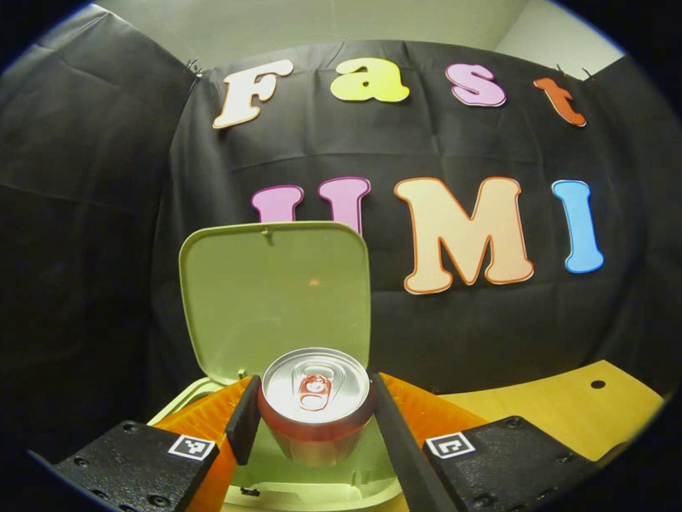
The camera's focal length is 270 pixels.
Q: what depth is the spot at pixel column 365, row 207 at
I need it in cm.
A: 61.3
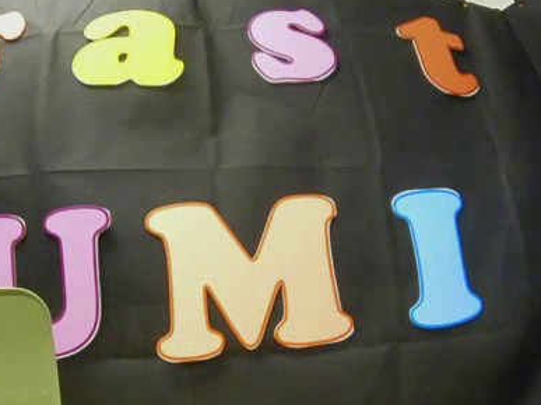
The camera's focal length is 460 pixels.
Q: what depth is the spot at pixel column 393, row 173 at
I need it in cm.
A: 85.0
